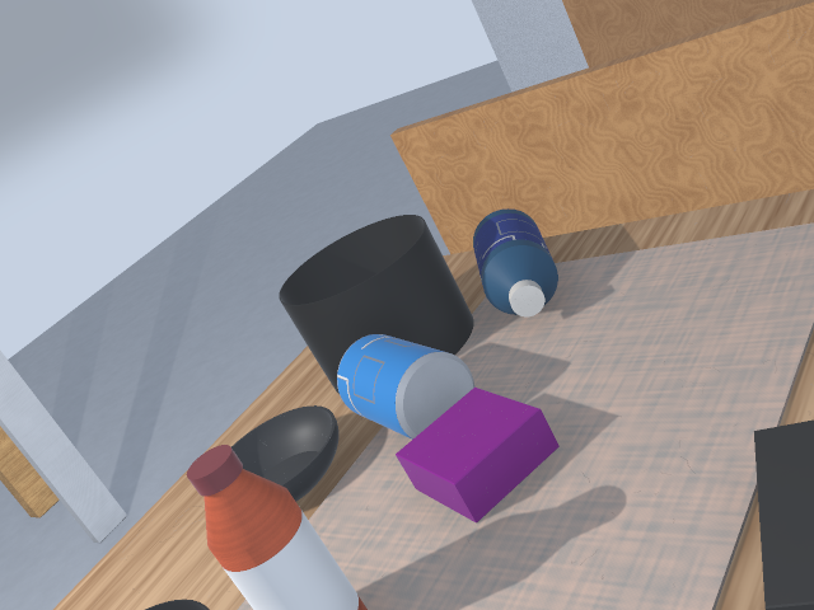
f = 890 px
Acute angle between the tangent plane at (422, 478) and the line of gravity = 0°
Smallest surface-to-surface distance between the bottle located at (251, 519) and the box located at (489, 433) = 0.090 meters
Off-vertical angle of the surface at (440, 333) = 1°
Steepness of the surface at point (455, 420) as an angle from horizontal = 0°
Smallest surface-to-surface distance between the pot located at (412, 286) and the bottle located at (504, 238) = 0.024 meters
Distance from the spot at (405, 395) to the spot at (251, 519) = 0.195 meters
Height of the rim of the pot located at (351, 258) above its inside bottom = 0.104 meters
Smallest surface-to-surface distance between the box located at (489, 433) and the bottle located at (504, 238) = 0.115 meters
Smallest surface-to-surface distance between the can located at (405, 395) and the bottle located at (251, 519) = 0.135 meters
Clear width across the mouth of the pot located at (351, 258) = 0.156 meters
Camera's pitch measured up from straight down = 68°
